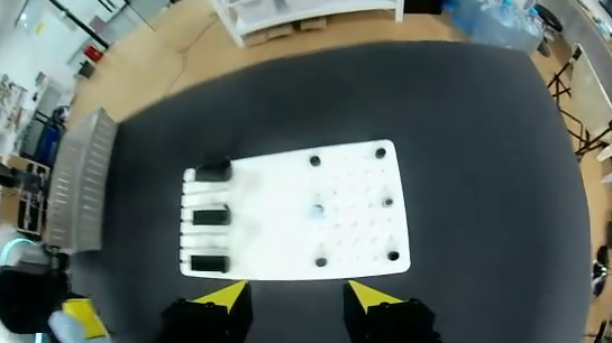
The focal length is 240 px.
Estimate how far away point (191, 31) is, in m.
1.67
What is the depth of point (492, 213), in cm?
23.3
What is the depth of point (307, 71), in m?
0.33
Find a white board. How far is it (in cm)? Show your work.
Position in the image: (302, 213)
Opposite edges: (283, 153), (297, 279)
Apparent size = sqrt((297 - 283)**2 + (279 - 153)**2) = 127 px
True size ~ 15.8 cm
Distance = focal length * true size / apparent size = 240 * 15.8 / 127 = 29.9 cm
